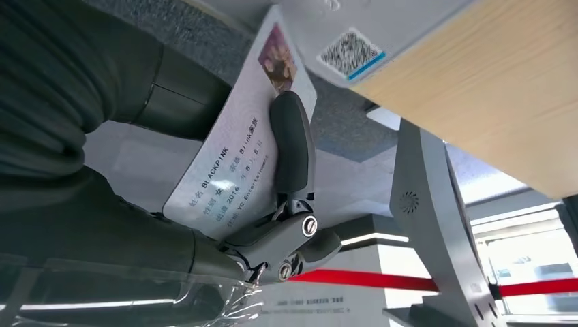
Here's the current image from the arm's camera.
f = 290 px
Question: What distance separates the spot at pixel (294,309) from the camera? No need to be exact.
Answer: 3.6 m

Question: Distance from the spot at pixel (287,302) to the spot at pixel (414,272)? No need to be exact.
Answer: 1.6 m

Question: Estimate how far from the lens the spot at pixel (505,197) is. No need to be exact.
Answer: 2.8 m

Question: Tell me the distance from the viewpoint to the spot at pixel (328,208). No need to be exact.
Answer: 3.0 m

